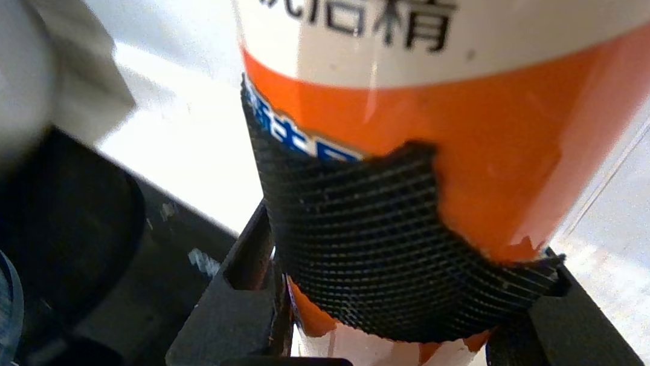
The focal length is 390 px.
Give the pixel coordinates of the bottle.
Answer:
(418,152)

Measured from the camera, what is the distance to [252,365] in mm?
69

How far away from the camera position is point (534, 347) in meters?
0.076

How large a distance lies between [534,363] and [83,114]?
0.365m

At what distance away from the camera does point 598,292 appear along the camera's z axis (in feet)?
0.645

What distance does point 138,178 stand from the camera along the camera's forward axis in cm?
28.8

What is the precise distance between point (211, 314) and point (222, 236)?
0.170 metres

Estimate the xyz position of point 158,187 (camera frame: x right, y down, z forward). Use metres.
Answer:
(-0.115, 0.004, 0.280)

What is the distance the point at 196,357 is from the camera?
7.4 centimetres

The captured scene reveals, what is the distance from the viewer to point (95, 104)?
344mm

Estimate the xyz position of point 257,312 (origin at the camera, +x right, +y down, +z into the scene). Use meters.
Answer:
(-0.014, 0.027, 0.084)

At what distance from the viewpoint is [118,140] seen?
0.314m

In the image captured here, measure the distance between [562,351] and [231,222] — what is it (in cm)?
21.3

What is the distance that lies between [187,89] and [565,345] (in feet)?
0.937

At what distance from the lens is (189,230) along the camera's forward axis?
25.7cm
